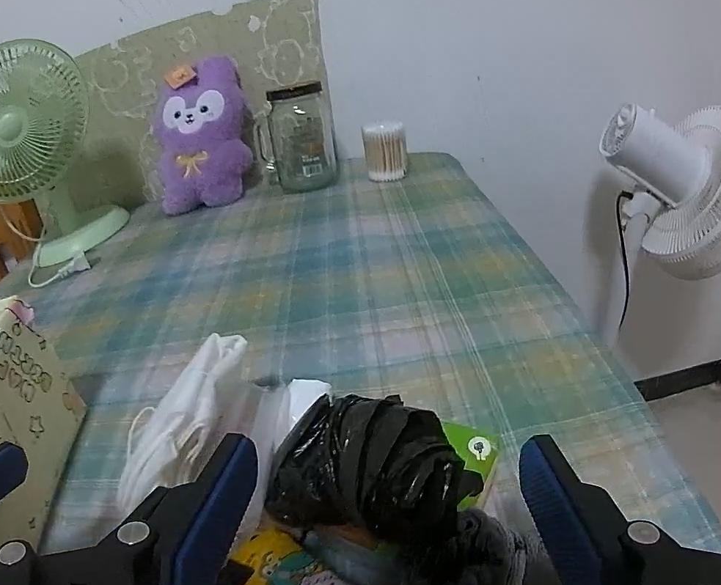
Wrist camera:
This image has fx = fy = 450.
Comparing the glossy crinkled black plastic bag near (370,473) with the matt plaid cloth near (406,289), the nearer to the camera is the glossy crinkled black plastic bag.
The point at (536,45) has a depth from the camera of 59 cm.
The difference in camera distance, the point at (707,363) minus the point at (602,117), is 34 cm.
distance from the glossy crinkled black plastic bag near (370,473) to the matt plaid cloth near (406,289) is roughly 24 cm
The point at (428,23) is at a depth of 58 cm.
Between the point at (584,16) and the point at (168,509), the more distant from the lens is the point at (584,16).
Along the camera's viewing axis, the point at (260,313) is 34 cm out.
